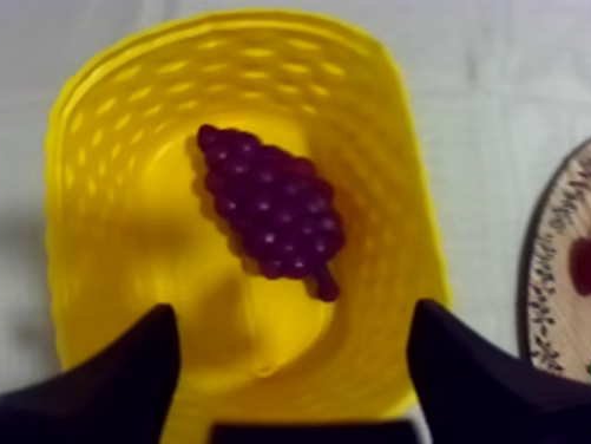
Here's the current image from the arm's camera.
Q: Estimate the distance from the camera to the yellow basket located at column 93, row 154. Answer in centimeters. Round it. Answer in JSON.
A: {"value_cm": 26}
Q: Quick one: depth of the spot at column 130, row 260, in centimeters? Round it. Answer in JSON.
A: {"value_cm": 29}
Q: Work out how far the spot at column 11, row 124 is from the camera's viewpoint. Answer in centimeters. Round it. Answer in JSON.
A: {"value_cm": 33}
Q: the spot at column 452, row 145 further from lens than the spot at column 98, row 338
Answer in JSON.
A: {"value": true}
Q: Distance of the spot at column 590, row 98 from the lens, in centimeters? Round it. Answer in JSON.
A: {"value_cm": 36}
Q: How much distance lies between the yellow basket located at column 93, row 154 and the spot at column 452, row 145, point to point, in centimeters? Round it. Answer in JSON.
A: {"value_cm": 26}
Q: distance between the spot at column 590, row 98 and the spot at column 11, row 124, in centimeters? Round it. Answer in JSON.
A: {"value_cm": 53}
